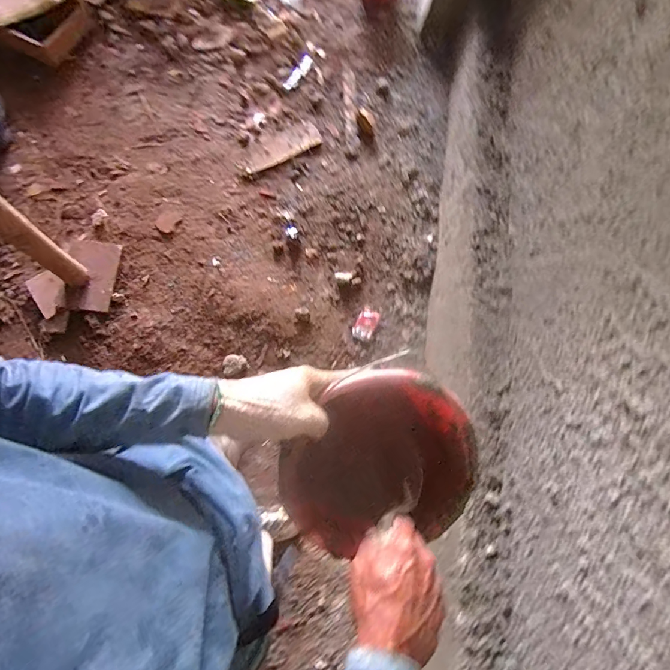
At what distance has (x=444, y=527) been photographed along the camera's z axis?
19.76 inches

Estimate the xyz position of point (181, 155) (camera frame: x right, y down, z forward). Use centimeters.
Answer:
(-59.1, -69.1, 151.6)

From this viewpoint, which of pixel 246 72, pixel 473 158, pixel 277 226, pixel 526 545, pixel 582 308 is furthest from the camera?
pixel 246 72

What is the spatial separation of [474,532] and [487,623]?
19.0 centimetres

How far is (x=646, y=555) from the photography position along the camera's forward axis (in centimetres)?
58.7

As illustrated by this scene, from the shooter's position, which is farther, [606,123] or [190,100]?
[190,100]

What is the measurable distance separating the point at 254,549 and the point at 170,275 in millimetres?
1121

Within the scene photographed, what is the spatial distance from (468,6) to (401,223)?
33.09 inches

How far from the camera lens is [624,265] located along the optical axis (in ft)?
2.34

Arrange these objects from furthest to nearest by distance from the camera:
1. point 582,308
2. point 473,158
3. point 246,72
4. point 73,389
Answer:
1. point 246,72
2. point 473,158
3. point 582,308
4. point 73,389

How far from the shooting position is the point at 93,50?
5.290 ft

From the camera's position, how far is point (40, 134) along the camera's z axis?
1.45 meters

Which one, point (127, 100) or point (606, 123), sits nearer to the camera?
point (606, 123)

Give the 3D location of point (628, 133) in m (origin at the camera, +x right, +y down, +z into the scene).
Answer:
(0.557, -0.382, 0.747)

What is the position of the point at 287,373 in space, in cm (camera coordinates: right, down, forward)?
(-5.2, 4.2, 43.5)

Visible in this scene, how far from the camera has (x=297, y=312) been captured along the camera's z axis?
141.3 cm

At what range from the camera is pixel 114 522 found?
29.3 centimetres

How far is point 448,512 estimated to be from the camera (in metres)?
0.50

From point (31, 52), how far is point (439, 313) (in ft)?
6.02

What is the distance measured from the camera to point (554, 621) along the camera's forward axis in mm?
760

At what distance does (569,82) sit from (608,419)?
814 mm

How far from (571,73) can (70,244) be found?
157.4 cm

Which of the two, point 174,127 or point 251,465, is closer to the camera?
point 251,465
